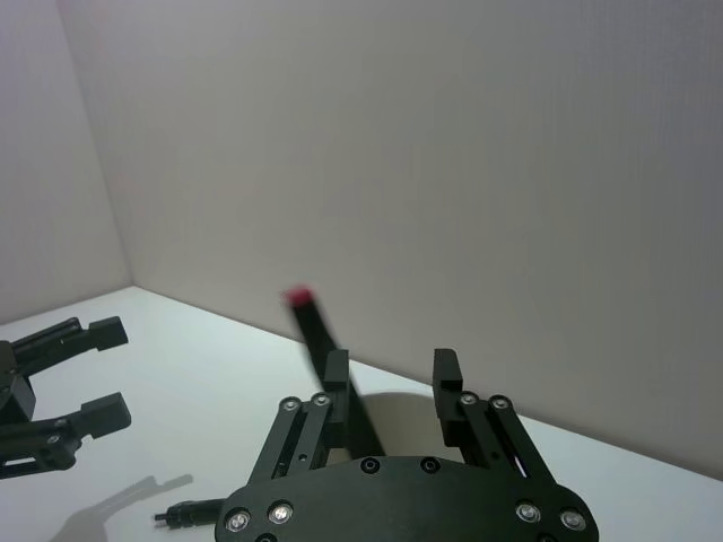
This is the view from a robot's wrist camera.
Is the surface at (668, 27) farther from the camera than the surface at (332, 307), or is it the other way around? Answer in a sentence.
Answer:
That's the surface at (332, 307).
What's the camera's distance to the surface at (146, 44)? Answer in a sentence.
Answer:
I'd estimate 59.5 cm.
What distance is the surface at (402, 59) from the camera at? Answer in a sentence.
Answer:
The depth is 34.8 cm.
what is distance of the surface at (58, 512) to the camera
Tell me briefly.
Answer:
Somewhere near 31.8 cm.
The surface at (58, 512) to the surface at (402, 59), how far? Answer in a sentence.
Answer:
I get 42.6 cm.
